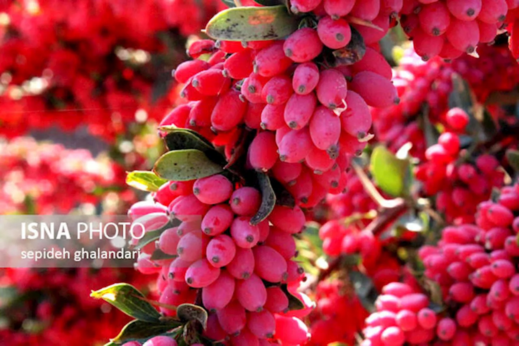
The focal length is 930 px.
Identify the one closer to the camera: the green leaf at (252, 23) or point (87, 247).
the green leaf at (252, 23)
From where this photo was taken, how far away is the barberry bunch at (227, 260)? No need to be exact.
around 22 centimeters
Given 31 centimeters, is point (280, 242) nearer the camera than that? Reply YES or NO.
YES
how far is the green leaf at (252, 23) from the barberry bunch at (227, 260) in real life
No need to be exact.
around 5 centimeters
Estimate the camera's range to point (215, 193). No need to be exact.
around 22 centimeters
